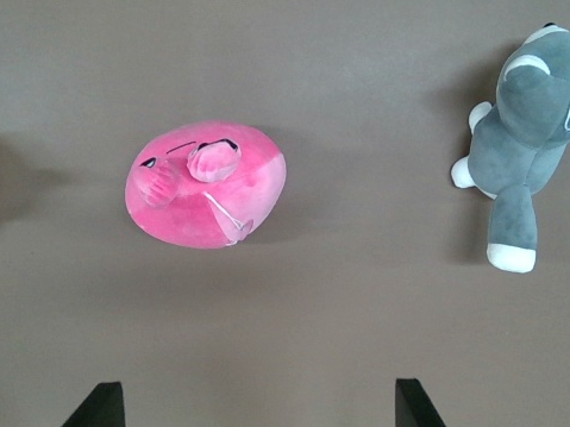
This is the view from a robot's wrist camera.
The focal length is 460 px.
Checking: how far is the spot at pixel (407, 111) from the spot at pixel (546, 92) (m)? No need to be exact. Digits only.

0.18

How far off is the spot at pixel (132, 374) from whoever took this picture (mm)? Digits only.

685

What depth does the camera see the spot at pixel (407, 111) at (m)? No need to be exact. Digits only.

0.60

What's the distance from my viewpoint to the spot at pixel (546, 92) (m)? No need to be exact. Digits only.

0.44

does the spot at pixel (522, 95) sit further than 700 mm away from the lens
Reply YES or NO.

NO

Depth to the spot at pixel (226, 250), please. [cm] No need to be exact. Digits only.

64

